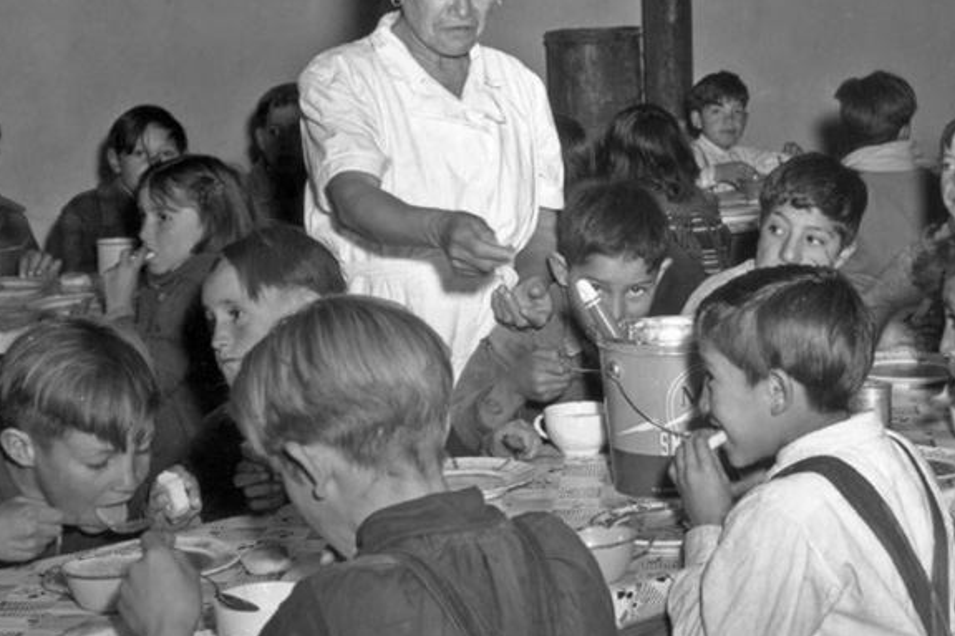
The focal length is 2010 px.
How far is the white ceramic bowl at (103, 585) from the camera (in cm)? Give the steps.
Endpoints: (60, 569), (128, 569)
Actual size ≈ 9.0 cm
Apparent size = 128 - 60 = 68 px
Distance = focal length * actual size / apparent size = 2010 * 9.0 / 68 = 266.0 cm
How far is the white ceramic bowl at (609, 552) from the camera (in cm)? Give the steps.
Endpoints: (610, 526), (610, 585)
Actual size ≈ 8.1 cm
Apparent size = 585 - 526 = 59 px
Distance = focal length * actual size / apparent size = 2010 * 8.1 / 59 = 275.9 cm
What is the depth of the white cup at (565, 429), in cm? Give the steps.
Endpoints: (535, 426), (604, 426)
Actual size ≈ 12.3 cm
Apparent size = 604 - 535 = 69 px
Distance = focal length * actual size / apparent size = 2010 * 12.3 / 69 = 358.3 cm
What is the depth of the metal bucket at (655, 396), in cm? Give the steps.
Endpoints: (646, 318), (657, 498)
Actual size ≈ 28.4 cm
Apparent size = sqrt((657 - 646)^2 + (498 - 318)^2) = 180 px
Distance = focal length * actual size / apparent size = 2010 * 28.4 / 180 = 317.1 cm
